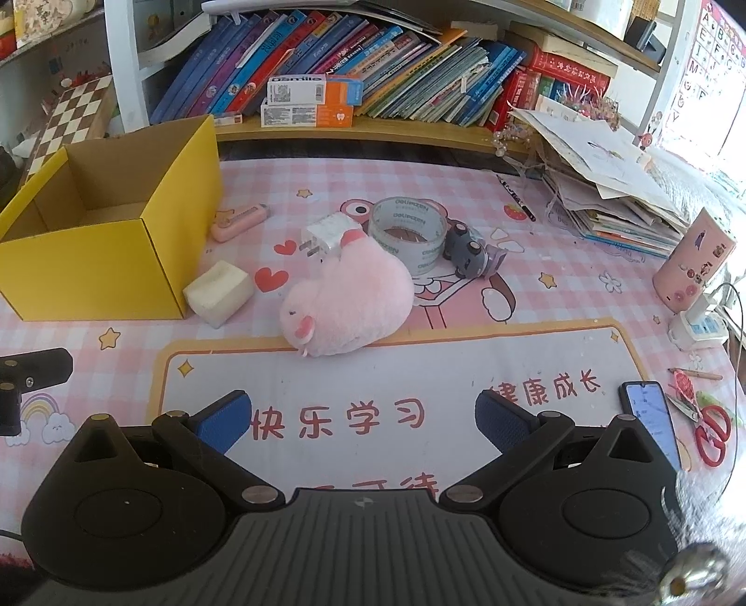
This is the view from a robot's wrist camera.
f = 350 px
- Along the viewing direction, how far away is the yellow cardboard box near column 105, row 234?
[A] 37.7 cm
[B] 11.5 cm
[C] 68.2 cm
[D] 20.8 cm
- [D] 20.8 cm
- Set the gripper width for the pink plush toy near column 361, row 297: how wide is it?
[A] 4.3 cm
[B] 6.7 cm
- [B] 6.7 cm
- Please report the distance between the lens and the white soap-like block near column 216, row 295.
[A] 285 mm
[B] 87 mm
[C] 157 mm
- [A] 285 mm
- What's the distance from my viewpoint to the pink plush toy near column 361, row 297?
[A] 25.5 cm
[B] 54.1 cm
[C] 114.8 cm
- [A] 25.5 cm
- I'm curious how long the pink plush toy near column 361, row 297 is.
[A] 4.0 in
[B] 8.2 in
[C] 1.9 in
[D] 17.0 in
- [A] 4.0 in
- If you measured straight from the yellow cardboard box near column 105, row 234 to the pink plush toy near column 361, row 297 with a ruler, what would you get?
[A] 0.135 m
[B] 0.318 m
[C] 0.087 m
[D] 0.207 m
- [D] 0.207 m
